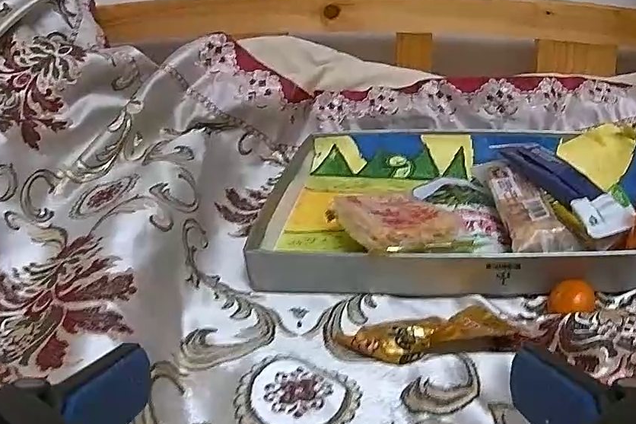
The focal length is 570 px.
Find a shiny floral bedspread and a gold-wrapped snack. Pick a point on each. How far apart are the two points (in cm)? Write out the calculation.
Shiny floral bedspread: pixel (23, 233), depth ≈ 41.5 cm
Gold-wrapped snack: pixel (422, 336), depth ≈ 33.2 cm
Difference across the image ≈ 31.4 cm
Depth difference = 41.5 - 33.2 = 8.3 cm
Distance = √(difference across the image² + depth difference²) = √(31.4² + 8.3²) = 32.5 cm
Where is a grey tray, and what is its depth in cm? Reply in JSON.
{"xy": [479, 275], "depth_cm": 38.0}
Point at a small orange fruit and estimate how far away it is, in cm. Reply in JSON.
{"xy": [572, 295], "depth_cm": 35.1}
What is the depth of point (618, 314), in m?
0.306
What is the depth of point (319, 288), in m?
0.406
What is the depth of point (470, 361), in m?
0.294
